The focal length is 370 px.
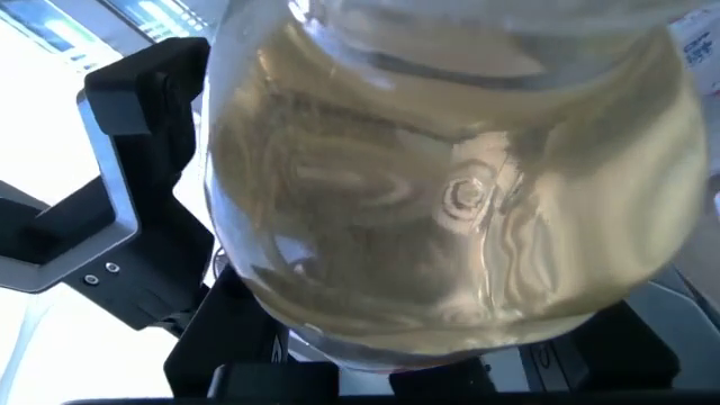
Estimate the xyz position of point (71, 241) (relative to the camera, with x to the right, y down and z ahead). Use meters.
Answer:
(-0.193, 0.027, 0.247)

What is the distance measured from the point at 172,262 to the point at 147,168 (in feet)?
0.274

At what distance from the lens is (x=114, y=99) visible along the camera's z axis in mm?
158

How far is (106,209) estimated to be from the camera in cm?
23.2

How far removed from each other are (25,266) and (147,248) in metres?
0.080

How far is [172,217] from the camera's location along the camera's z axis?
0.842 feet

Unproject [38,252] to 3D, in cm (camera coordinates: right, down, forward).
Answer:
(-21.8, 3.5, 25.1)

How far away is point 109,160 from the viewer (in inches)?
7.46

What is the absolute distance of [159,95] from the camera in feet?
0.554

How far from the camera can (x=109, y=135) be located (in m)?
0.175

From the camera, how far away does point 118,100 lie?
159 mm

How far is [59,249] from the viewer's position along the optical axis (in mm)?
250

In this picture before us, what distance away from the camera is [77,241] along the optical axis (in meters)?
0.245

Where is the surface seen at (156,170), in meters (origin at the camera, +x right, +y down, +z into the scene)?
(-0.117, -0.018, 0.214)
